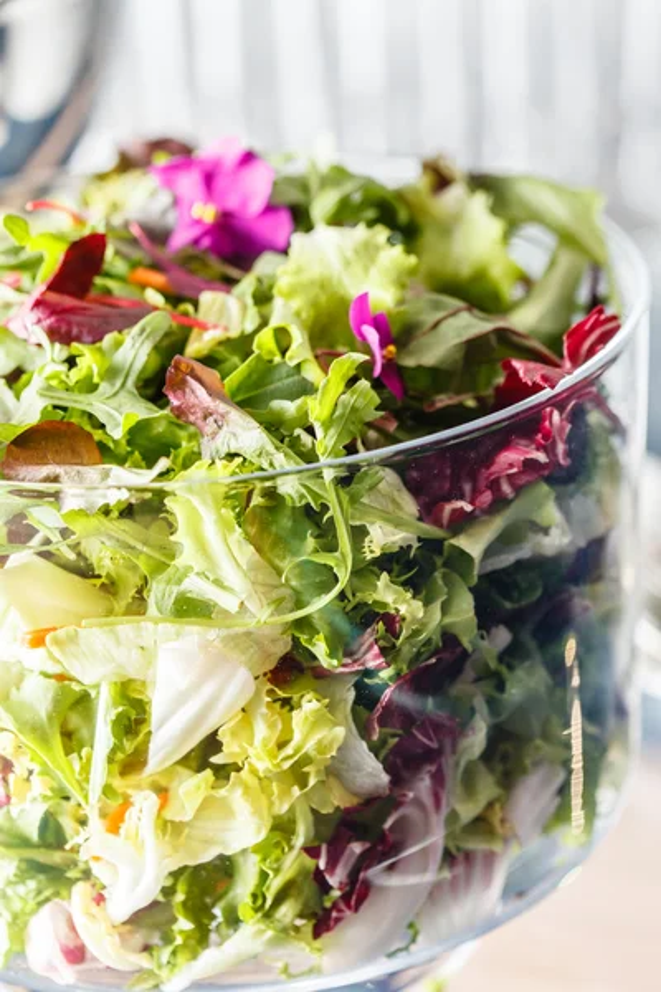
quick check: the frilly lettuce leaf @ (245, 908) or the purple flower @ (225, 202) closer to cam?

frilly lettuce leaf

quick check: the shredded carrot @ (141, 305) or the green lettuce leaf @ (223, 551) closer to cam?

green lettuce leaf

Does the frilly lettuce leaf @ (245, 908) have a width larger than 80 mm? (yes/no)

no

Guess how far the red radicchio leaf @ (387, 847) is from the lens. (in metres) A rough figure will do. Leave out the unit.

0.49

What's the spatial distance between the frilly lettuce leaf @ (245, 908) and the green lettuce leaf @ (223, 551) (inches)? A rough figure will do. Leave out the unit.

4

